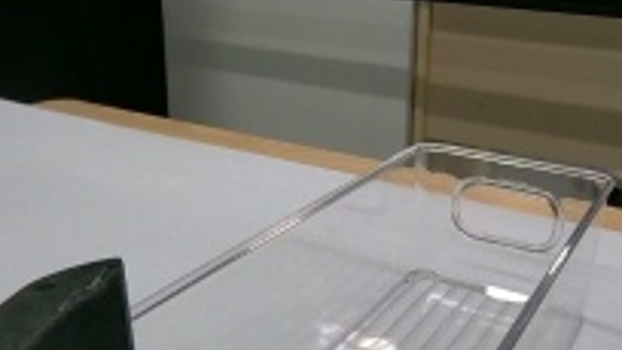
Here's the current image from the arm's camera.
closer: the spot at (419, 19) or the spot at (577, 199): The spot at (577, 199)
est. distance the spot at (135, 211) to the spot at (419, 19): 122.2 cm
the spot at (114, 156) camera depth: 54.9 cm
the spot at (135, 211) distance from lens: 44.2 cm
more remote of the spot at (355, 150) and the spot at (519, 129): The spot at (355, 150)
